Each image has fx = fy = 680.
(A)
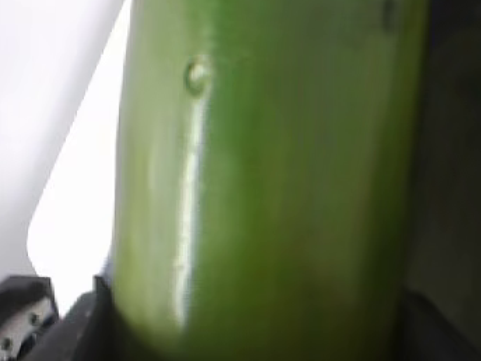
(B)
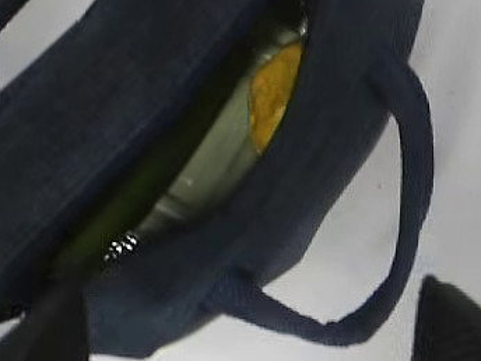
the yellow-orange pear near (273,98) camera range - 25.2 centimeters
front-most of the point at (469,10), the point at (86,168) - the point at (86,168)
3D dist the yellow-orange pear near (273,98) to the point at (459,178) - 22.4 centimeters
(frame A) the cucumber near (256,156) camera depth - 8.6 centimeters
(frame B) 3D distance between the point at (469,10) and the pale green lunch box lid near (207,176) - 28.2 centimeters
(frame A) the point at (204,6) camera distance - 8.7 centimeters
